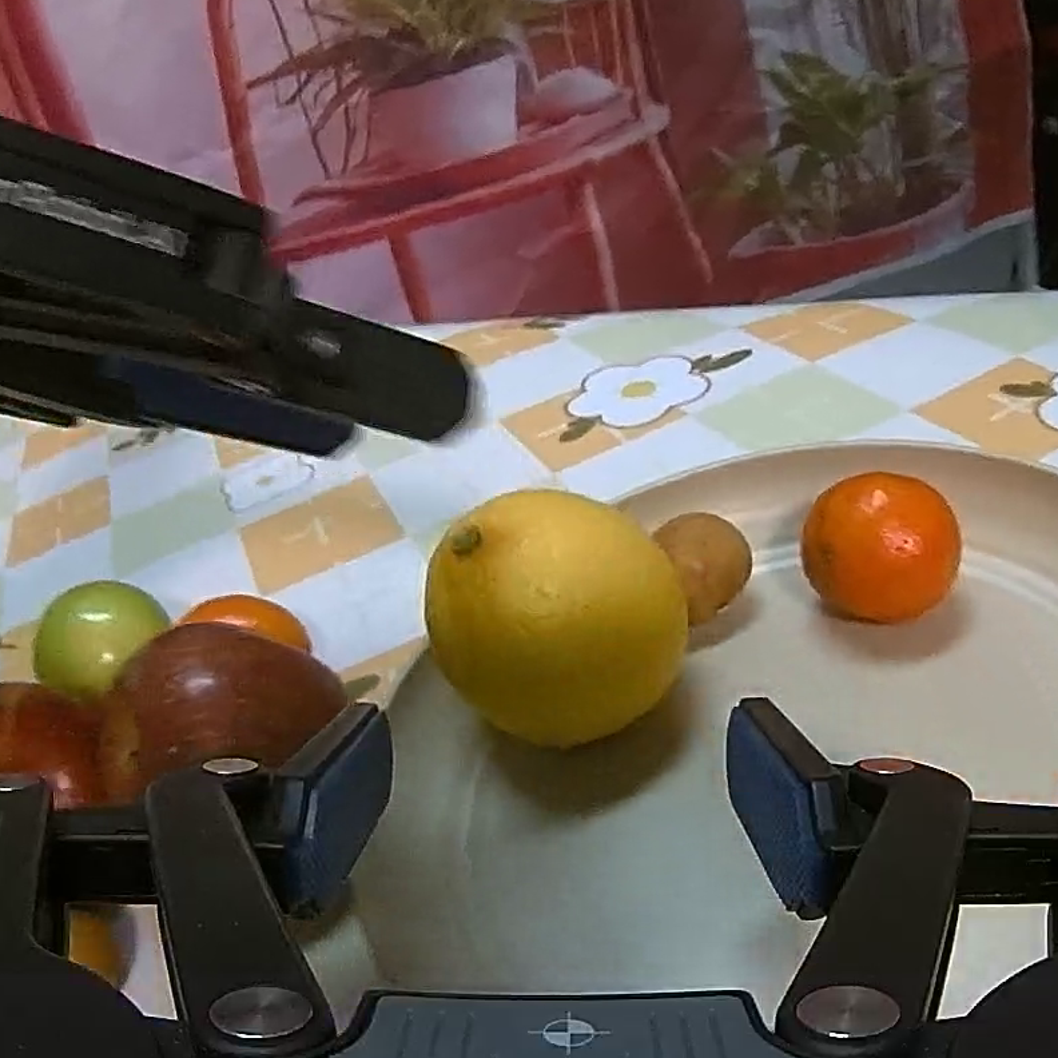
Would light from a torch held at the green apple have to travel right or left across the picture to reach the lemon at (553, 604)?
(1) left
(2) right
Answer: 2
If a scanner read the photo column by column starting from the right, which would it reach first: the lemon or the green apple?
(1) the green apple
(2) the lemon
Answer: 2
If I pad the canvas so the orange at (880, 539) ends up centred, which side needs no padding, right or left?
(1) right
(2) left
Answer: 2
